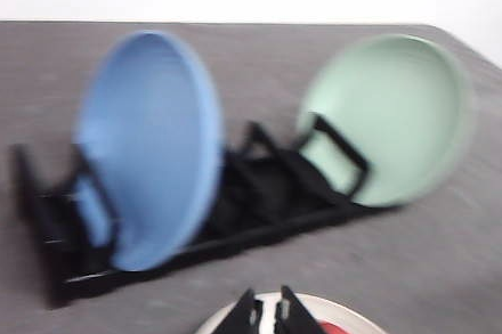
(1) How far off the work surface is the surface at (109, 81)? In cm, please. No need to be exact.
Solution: 11 centimeters
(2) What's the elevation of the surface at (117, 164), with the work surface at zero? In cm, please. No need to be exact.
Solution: 5 centimeters
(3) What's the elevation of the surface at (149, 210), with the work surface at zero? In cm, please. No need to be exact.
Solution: 5 centimeters
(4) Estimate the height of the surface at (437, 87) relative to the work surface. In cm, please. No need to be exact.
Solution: 14 centimeters
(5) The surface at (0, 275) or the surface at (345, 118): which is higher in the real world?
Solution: the surface at (345, 118)
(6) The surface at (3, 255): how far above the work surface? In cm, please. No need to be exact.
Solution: 0 centimeters
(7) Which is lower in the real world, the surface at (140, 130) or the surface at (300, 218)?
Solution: the surface at (300, 218)
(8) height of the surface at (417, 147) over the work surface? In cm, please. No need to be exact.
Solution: 9 centimeters
